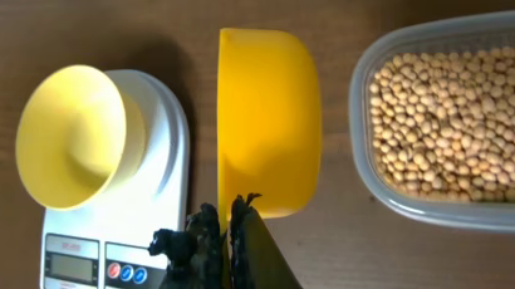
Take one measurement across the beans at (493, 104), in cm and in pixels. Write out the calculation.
True size ≈ 9.3 cm
Edge pixels: (493, 49), (493, 200)
Size in the image = 200 - 49 = 151 px
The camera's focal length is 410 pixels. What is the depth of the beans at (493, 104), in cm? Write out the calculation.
Depth = focal length × true size / size in the image = 410 × 9.3 / 151 = 25.3 cm
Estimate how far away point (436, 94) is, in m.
0.257
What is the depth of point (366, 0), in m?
0.342
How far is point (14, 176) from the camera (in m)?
0.466
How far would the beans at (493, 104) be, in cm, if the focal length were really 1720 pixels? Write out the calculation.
Depth = focal length × true size / size in the image = 1720 × 9.3 / 151 = 105.9 cm
